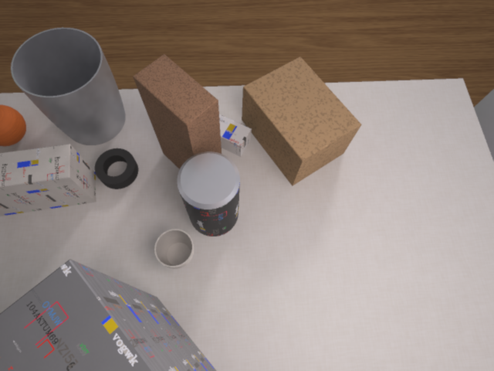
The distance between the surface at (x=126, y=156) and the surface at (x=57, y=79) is 14.5 cm.
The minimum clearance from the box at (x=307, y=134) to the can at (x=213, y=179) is 8.1 cm.
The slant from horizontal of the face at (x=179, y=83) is 0°.
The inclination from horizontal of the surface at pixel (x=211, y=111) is 89°.
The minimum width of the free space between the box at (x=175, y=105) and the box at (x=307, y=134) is 7.0 cm.
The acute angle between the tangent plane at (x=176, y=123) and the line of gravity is 0°.
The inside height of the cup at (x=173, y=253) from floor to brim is 3.9 cm.
